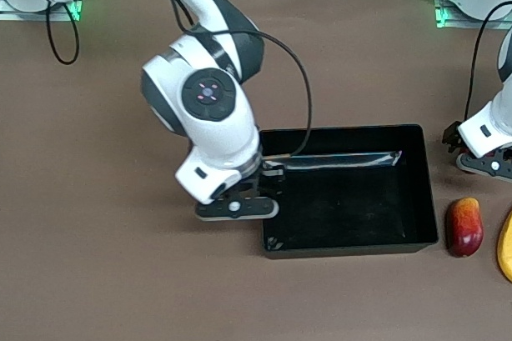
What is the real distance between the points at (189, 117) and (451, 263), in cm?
66.5
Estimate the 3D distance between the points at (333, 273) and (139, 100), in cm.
55.9
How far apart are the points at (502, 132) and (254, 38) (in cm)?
44.3
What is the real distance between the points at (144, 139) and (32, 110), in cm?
25.8
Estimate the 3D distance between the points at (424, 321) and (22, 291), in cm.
77.7
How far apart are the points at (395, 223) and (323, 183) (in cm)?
16.5
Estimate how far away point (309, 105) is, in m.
1.189
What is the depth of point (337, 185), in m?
1.122
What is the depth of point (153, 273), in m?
1.067
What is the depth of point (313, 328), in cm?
103.4
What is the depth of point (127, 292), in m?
1.056
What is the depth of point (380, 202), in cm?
110.9
